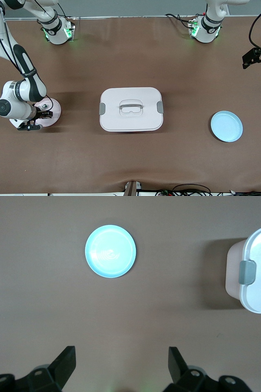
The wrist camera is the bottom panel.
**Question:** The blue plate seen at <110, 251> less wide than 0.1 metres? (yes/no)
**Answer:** no

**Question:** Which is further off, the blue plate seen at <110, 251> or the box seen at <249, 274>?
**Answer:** The farther one is the blue plate.

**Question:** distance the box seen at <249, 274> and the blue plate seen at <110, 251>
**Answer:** About 436 millimetres apart.

